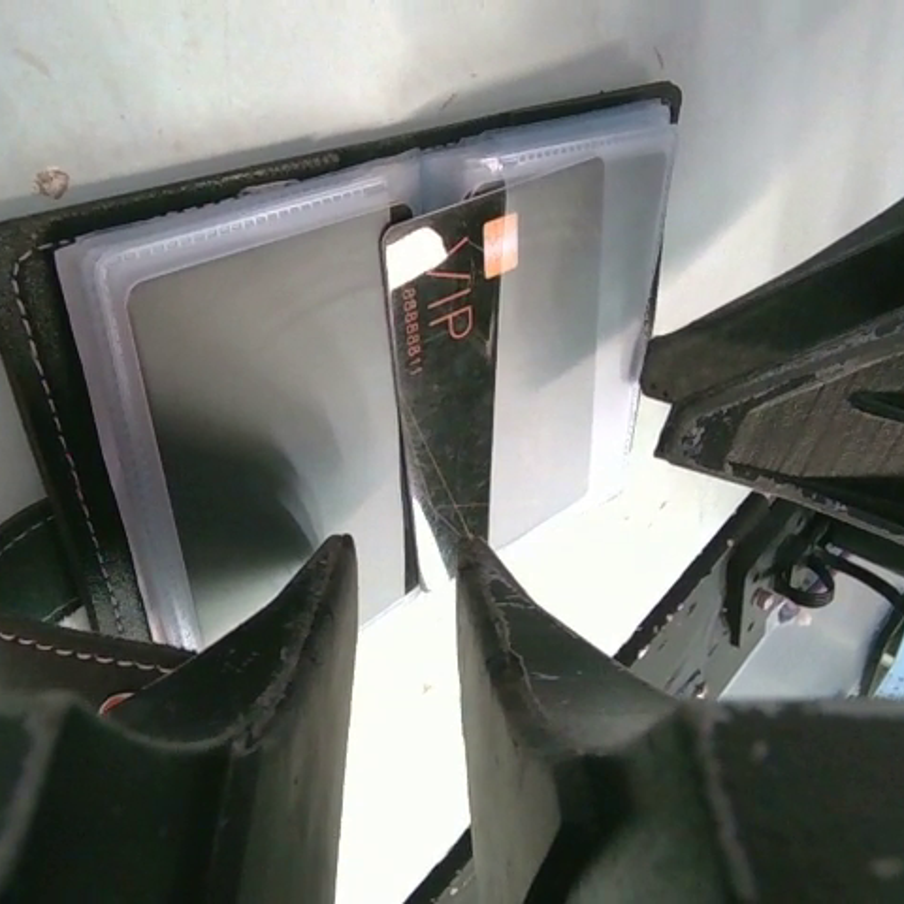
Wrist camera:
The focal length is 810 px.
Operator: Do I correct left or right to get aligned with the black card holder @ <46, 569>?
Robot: left
